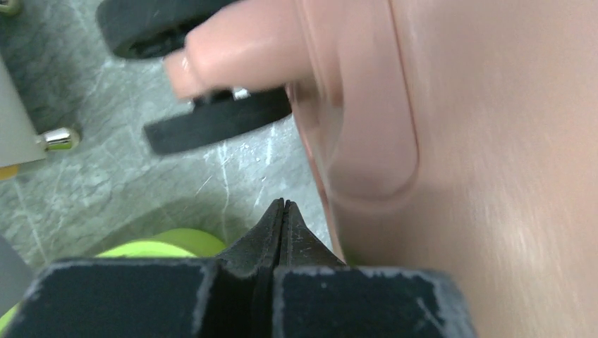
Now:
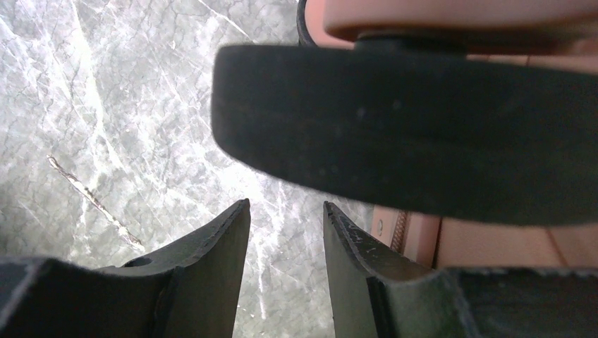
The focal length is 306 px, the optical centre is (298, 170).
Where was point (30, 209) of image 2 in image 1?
[79, 11]
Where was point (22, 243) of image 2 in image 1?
[62, 45]
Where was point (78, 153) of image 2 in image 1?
out of view
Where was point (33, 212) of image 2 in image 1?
[80, 14]
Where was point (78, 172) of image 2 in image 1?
out of view
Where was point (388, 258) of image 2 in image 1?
on the gripper
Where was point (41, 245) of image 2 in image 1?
[79, 50]
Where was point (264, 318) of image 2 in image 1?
[267, 164]
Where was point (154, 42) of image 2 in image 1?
out of view
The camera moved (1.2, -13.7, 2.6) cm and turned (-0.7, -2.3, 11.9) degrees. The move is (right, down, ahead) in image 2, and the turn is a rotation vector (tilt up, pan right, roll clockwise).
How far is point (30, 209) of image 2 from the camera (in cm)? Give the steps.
Match in image 1: (79, 11)
Lens distortion: small
Corrected for the turn = (79, 11) rotated by (0.7, 2.3, -11.9) degrees = (68, 57)
Disparity in y = 57 - 209 = -152 px
Pixels from centre = 57 - 170 = -113 px
Depth = (focal length × move down - pixels from centre × move ahead) / disparity = (306 × (-13.7) - (-113) × 2.6) / (-152) = (-4192.2 - (-293.8)) / (-152) = -3898.4 / (-152) = 25.6 cm
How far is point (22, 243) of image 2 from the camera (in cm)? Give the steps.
Match in image 1: (62, 45)
Lens distortion: small
Corrected for the turn = (62, 45) rotated by (0.7, 2.3, -11.9) degrees = (60, 93)
Disparity in y = 93 - 243 = -150 px
Pixels from centre = 93 - 170 = -77 px
Depth = (focal length × move down - pixels from centre × move ahead) / disparity = (306 × (-13.7) - (-77) × 2.6) / (-150) = (-4192.2 - (-200.2)) / (-150) = -3992 / (-150) = 26.6 cm
